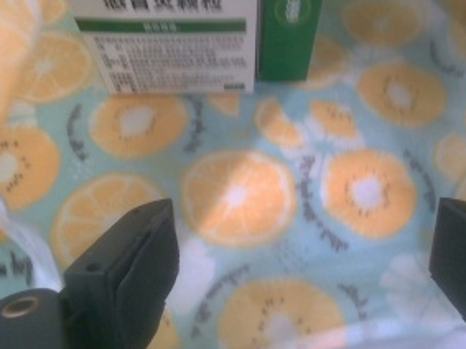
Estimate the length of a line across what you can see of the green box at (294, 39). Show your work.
True size ≈ 2.6 cm
Edge pixels: (260, 38), (313, 41)
Size in the image = sqrt((313 - 260)^2 + (41 - 38)^2) = 53 px
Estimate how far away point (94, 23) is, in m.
0.15
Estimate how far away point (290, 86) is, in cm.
19.5
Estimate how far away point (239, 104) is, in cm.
18.7
